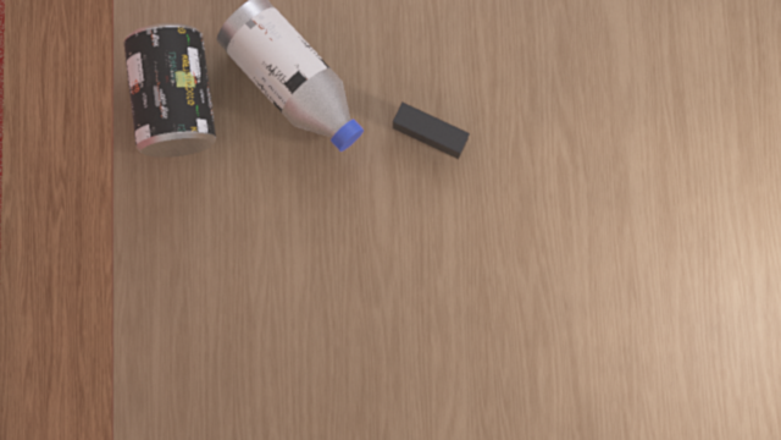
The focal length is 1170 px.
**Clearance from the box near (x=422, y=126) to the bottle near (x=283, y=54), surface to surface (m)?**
about 0.028 m

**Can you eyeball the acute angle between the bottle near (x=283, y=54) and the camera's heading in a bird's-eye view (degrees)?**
about 42 deg

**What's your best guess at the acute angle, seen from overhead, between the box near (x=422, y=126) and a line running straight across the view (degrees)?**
about 26 deg

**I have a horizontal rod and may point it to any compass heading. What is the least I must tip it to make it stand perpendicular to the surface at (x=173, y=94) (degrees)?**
about 77 deg

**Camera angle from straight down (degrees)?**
about 10 deg

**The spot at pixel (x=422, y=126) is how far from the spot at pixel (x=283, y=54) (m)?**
about 0.146 m

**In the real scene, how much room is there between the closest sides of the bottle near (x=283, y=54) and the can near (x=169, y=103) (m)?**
about 0.013 m

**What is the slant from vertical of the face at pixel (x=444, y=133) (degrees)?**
about 90 deg

